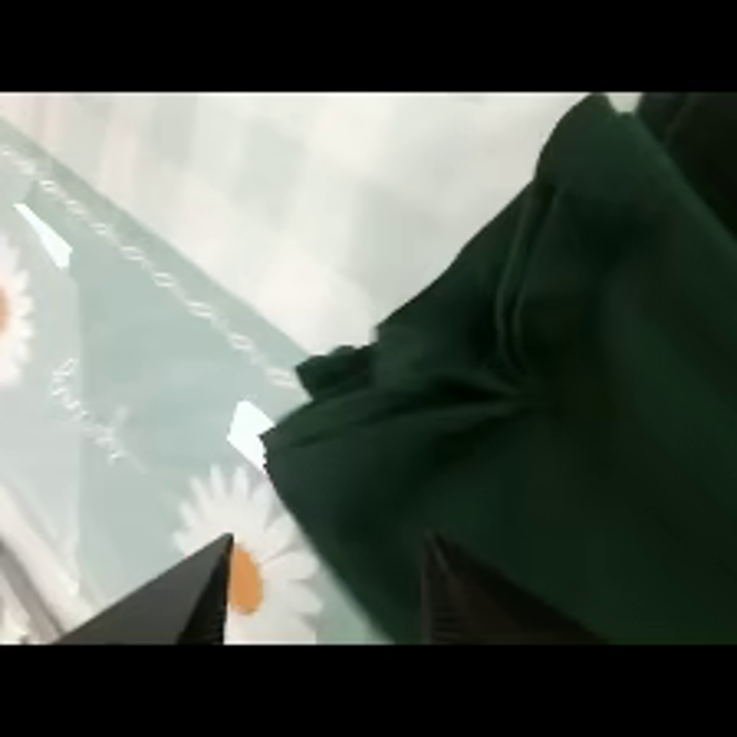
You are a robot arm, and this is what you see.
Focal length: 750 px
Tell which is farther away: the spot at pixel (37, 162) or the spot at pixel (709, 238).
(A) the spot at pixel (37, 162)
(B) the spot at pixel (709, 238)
(A)
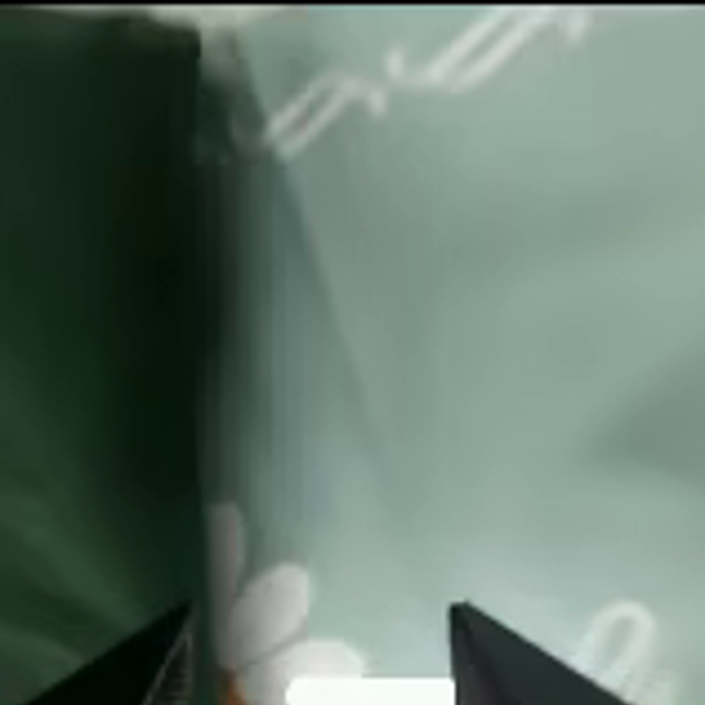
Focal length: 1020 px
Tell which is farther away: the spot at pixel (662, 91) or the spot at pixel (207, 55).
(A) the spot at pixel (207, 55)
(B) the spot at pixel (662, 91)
(A)
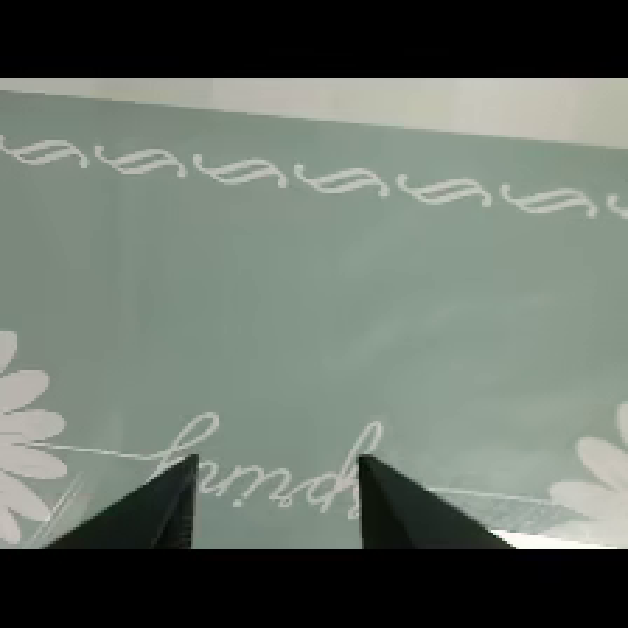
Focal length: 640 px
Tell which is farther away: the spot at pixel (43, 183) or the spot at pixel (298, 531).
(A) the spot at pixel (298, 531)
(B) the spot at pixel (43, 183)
(A)
